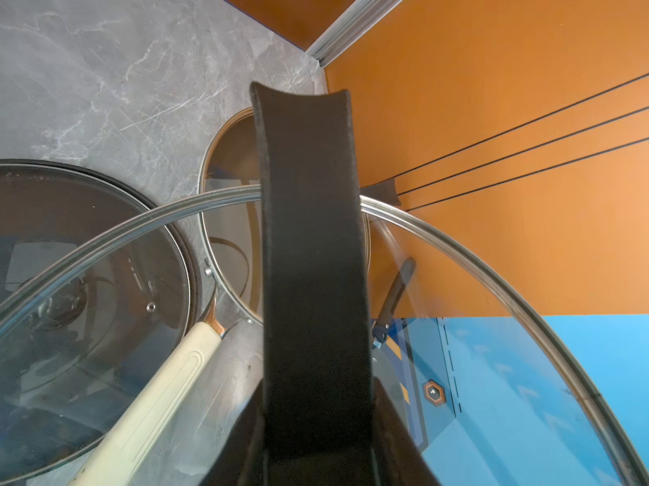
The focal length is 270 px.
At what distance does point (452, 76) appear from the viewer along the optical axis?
1.621 ft

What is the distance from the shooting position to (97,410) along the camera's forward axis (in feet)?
0.86

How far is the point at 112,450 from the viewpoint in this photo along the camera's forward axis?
0.19 metres

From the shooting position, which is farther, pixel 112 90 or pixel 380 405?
pixel 112 90

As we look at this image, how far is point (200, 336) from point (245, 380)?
157mm

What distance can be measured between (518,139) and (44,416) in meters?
0.66

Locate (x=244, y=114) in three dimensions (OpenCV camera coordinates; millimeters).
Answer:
(-104, -156, 349)

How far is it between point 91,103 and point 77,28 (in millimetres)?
87

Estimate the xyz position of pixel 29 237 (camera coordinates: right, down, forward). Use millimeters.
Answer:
(-279, -5, 253)

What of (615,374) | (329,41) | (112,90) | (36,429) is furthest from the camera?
(329,41)

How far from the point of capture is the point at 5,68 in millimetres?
260

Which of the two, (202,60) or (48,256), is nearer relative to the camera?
(48,256)

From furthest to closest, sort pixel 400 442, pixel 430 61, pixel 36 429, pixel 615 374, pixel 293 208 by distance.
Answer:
pixel 430 61 > pixel 615 374 > pixel 36 429 > pixel 293 208 > pixel 400 442

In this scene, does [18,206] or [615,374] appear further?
[615,374]

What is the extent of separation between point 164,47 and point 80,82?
130 mm

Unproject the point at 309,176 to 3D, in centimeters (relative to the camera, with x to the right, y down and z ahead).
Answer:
(-0.5, -2.1, 9.2)

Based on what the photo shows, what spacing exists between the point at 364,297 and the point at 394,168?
0.54 metres

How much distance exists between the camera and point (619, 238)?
0.37 m

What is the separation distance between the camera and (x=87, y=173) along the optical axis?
0.930 ft

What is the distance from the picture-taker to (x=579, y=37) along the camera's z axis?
0.38 metres

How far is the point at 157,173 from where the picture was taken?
346 millimetres

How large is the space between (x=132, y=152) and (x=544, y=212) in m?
0.58

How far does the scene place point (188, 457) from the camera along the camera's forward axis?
0.32m
